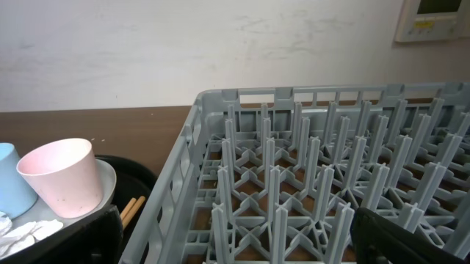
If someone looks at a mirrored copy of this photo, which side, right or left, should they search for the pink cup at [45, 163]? Right.
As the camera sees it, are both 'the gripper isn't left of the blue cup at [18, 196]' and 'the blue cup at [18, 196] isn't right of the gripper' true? Yes.
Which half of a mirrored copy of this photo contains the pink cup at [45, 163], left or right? Right.
